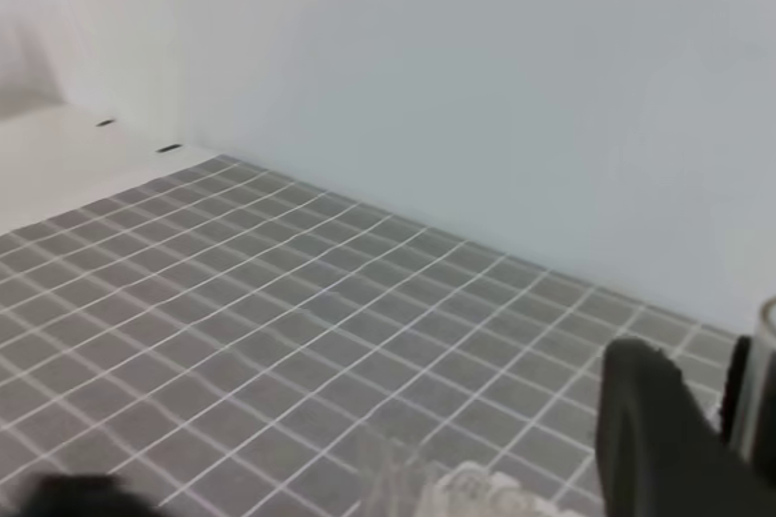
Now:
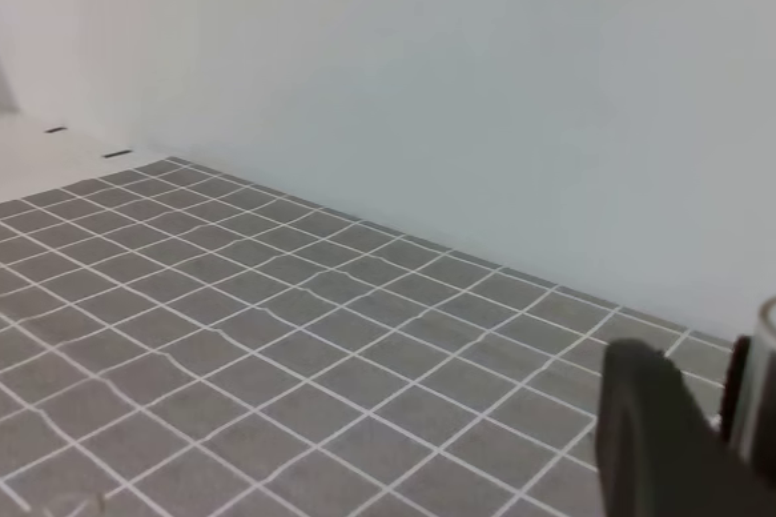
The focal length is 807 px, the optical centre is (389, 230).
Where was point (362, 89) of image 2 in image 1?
[394, 111]
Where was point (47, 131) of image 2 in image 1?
[98, 124]
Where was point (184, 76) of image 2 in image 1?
[233, 87]
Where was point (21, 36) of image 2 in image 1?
[71, 38]
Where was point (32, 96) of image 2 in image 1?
[80, 90]
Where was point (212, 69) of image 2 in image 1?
[259, 84]
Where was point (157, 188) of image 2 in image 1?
[218, 184]
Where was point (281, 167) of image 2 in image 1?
[320, 166]
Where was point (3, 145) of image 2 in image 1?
[66, 139]
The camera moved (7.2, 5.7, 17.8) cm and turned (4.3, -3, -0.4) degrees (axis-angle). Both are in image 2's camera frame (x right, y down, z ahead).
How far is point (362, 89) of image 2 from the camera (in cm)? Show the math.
Match in image 1: (394, 111)
Lens distortion: small
Without the rotation = (394, 111) rotated by (-4.3, 3, 0.4) degrees = (437, 172)
Shift in y = 172 - 89 = 83 px
Pixels from centre = 172 - 230 = -58 px
Depth = (focal length * move down - pixels from centre * move ahead) / shift = (807 * 5.7 - (-58) * 17.8) / 83 = (4599.9 - (-1032.4)) / 83 = 5632.3 / 83 = 67.9 cm
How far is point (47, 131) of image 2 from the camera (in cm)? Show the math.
Match in image 1: (98, 124)
Lens distortion: small
Without the rotation = (98, 124) rotated by (-4.3, 3, 0.4) degrees = (147, 185)
Shift in x = 147 - 47 = 100 px
Pixels from centre = 147 - 389 = -242 px
Depth = (focal length * move right - pixels from centre * move ahead) / shift = (807 * 7.2 - (-242) * 17.8) / 100 = (5810.4 - (-4307.6)) / 100 = 10118 / 100 = 101.2 cm
